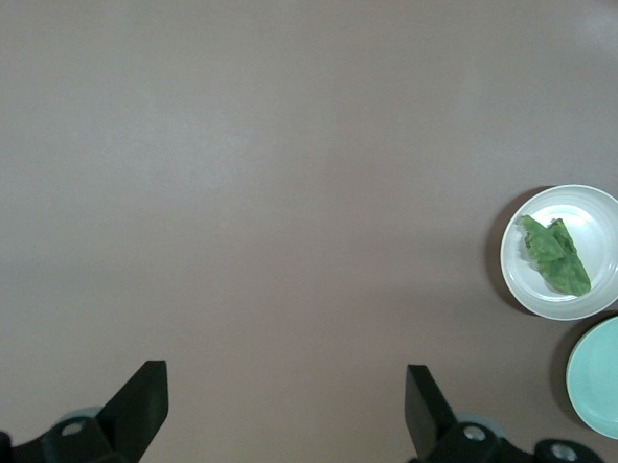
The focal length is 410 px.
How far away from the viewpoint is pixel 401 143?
1.946 ft

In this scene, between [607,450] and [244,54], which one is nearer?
[244,54]

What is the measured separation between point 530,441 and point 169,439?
22.53 inches

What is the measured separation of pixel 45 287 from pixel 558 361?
804mm

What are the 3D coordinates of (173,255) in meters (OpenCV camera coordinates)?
(-0.207, 0.037, 0.618)

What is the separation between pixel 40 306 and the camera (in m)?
0.63

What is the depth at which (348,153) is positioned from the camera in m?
0.60

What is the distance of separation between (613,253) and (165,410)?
66.8cm

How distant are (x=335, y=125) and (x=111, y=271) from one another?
1.331 feet

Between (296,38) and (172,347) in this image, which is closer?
(296,38)

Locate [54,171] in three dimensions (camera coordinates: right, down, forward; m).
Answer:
(-0.384, -0.090, 0.611)

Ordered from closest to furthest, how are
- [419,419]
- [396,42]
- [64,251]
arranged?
[419,419] → [396,42] → [64,251]

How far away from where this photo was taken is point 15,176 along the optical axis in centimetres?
61.3

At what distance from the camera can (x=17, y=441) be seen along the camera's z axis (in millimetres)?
652

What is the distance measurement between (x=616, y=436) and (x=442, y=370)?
27.3 cm

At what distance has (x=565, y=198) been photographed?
1.907ft

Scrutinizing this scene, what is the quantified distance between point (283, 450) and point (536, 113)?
2.113ft

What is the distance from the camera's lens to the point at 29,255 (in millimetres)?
624

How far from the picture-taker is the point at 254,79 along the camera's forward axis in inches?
23.23

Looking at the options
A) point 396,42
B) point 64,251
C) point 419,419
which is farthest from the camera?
point 64,251

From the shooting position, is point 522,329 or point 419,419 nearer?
point 419,419

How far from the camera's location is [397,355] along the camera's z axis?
0.62 m

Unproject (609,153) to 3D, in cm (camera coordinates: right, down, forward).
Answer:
(44.1, -11.5, 58.6)
